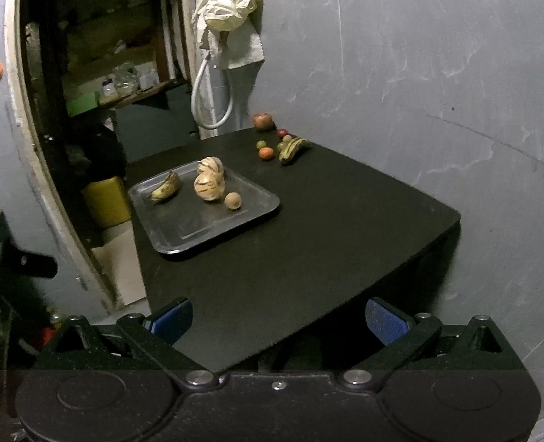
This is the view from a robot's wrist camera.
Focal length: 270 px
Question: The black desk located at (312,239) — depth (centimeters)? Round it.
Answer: About 35 cm

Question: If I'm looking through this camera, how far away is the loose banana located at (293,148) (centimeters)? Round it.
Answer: About 57 cm

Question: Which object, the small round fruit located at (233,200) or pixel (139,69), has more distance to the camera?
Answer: Pixel (139,69)

